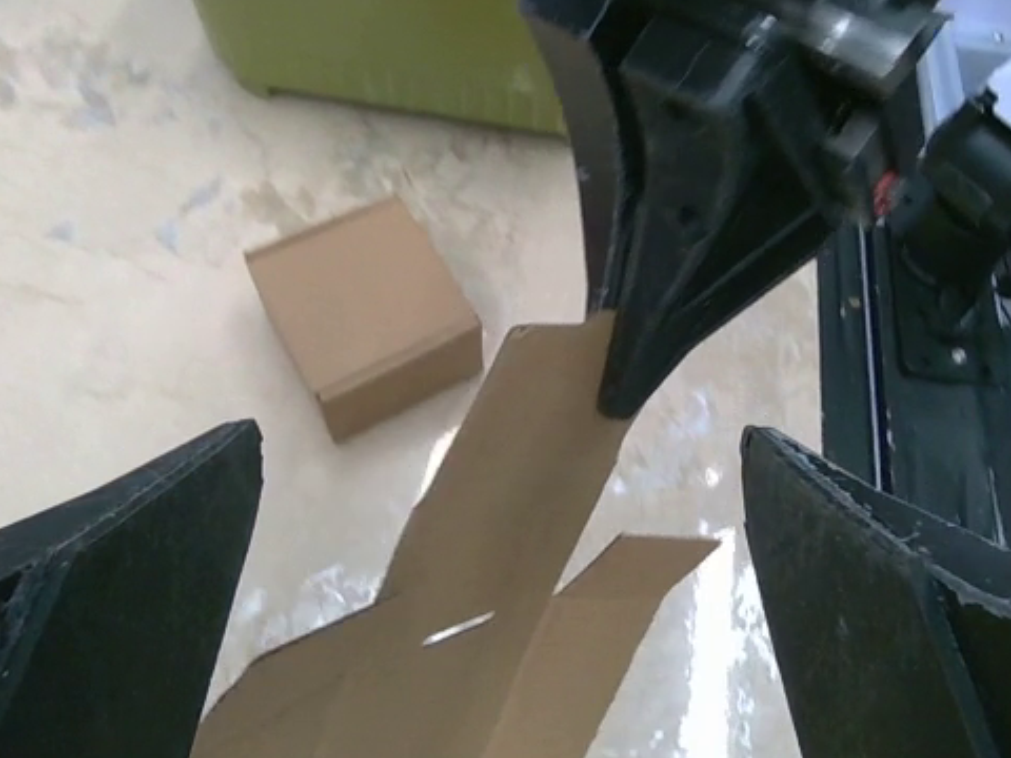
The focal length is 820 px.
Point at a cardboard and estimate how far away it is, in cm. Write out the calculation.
Position in the image: (375, 325)
Opposite edges: (328, 224), (414, 403)
Size in pixels = √((414 − 328)² + (403 − 224)²) = 199 px
Actual size ≈ 12.0 cm
Distance = focal length × actual size / size in pixels = 820 × 12.0 / 199 = 49.4 cm
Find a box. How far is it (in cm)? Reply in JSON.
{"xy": [394, 26], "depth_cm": 54.0}
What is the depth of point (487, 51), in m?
0.55
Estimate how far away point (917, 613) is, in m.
0.08
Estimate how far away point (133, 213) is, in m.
0.57
